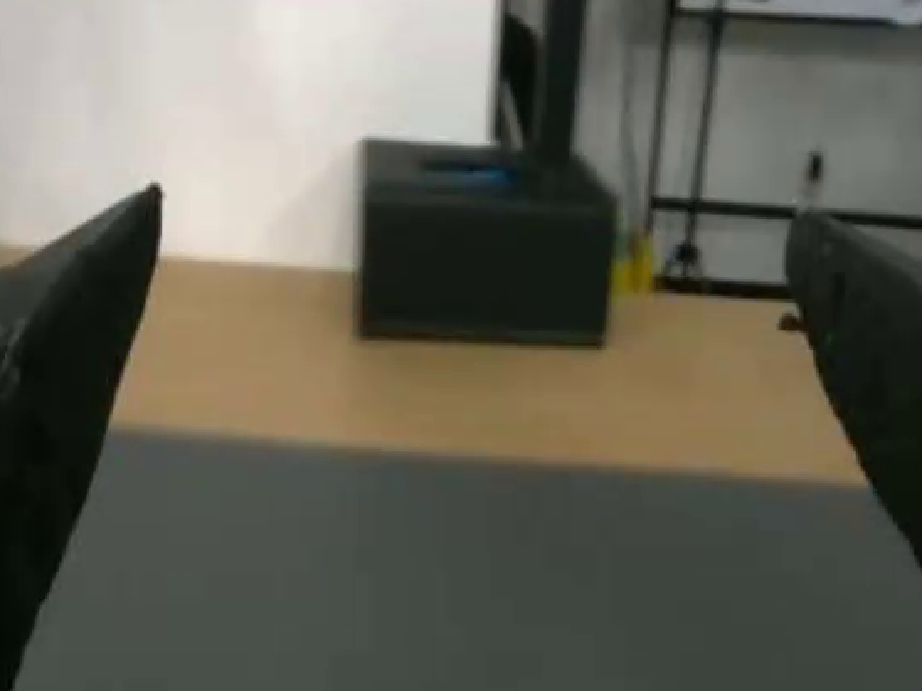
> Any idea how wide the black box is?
Looks like 19.8 centimetres.
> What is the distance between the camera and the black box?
I'd say 63.5 centimetres.
